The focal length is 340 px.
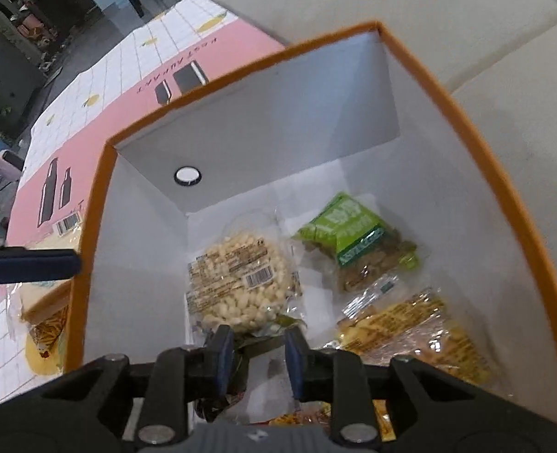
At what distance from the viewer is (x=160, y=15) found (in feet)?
2.530

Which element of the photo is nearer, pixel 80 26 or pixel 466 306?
pixel 466 306

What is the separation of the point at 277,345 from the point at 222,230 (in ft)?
0.396

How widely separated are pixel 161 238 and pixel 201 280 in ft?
0.170

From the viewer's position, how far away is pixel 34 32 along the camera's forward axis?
3.373 metres

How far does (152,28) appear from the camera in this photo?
2.382ft

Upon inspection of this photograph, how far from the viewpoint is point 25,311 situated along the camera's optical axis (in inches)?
10.55

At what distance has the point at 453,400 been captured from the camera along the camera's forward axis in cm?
6.7

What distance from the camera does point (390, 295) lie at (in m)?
0.201

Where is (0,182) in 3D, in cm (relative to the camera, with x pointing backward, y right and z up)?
(-195.1, -207.0, 37.7)

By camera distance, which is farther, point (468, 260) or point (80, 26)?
point (80, 26)

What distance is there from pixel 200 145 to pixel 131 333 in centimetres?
14.1

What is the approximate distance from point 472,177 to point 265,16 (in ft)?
1.643

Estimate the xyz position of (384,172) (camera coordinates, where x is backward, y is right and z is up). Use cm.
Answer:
(-25.9, 8.2, 4.3)

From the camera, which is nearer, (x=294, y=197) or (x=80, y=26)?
(x=294, y=197)

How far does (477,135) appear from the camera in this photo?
0.118 m

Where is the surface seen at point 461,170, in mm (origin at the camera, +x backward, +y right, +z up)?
(-148, 88, 28)

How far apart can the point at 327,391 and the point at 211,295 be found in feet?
0.511

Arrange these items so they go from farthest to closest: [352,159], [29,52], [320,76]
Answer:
[29,52] > [352,159] > [320,76]

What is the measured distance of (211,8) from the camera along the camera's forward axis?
2.064ft

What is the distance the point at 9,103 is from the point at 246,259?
3244mm

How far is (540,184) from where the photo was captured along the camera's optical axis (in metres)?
0.205

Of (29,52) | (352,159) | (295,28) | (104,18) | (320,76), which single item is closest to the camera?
(320,76)
